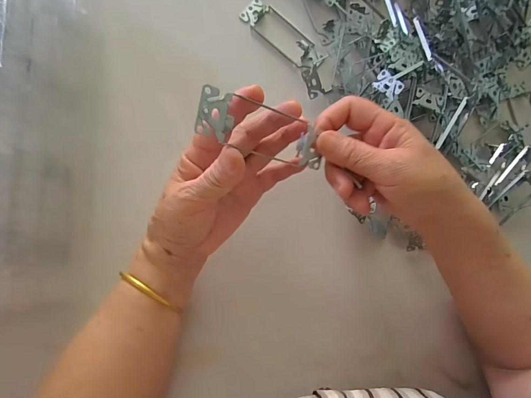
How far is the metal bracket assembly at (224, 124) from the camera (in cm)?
24.8
